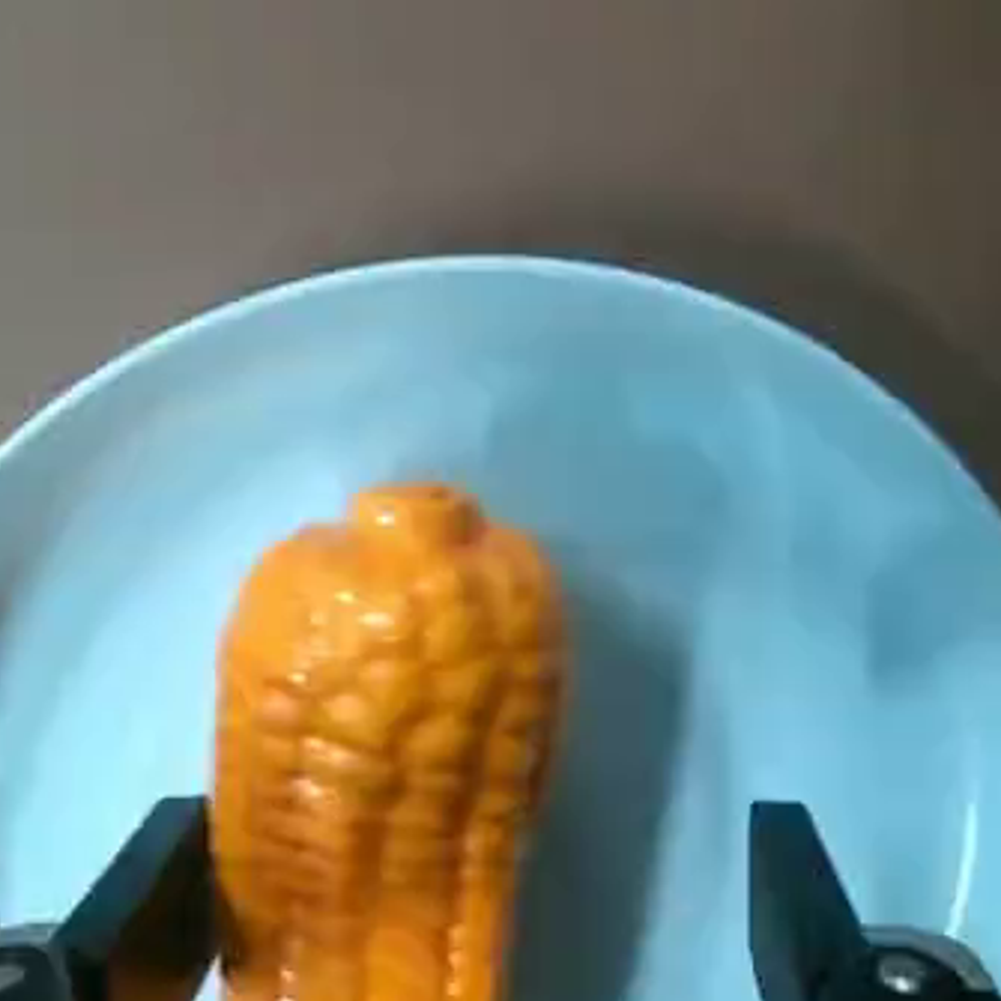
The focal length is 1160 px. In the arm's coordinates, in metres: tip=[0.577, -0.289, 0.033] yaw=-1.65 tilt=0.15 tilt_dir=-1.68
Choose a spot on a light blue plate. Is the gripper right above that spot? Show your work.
Light blue plate: at (850, 602)
Spot straight below the gripper: (490, 831)
Gap right in the image ≈ 0.058 m
Gap up in the image ≈ 0.024 m
Image right, in the arm's axes = (cos(yaw), sin(yaw)) = (cos(-1.65), sin(-1.65)) = (-0.079, -0.997)
Image up, in the arm's axes = (-sin(yaw), cos(yaw)) = (0.997, -0.079)
Move = gap right * image right + gap up * image up = 0.058 * (-0.079, -0.997) + 0.024 * (0.997, -0.079) = (0.019, -0.060) m
New position = tip + move = (0.577, -0.289) + (0.019, -0.060) = (0.596, -0.349) m
Length of the move = sqrt(0.019^2 + (-0.060)^2) = 0.063 m
Lined up (within 0.02 m)? 0.063 >= 0.02, so no
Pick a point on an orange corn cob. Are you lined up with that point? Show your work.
Orange corn cob: at (386, 751)
Spot straight below the gripper: (490, 831)
Gap right in the image ≈ -0.014 m
Gap up in the image ≈ 0.019 m
Image right, in the arm's axes = (cos(yaw), sin(yaw)) = (cos(-1.65), sin(-1.65)) = (-0.079, -0.997)
Image up, in the arm's axes = (-sin(yaw), cos(yaw)) = (0.997, -0.079)
Move = gap right * image right + gap up * image up = -0.014 * (-0.079, -0.997) + 0.019 * (0.997, -0.079) = (0.020, 0.012) m
New position = tip + move = (0.577, -0.289) + (0.020, 0.012) = (0.597, -0.277) m
Length of the move = sqrt(0.020^2 + 0.012^2) = 0.023 m
Lined up (within 0.02 m)? 0.023 >= 0.02, so no
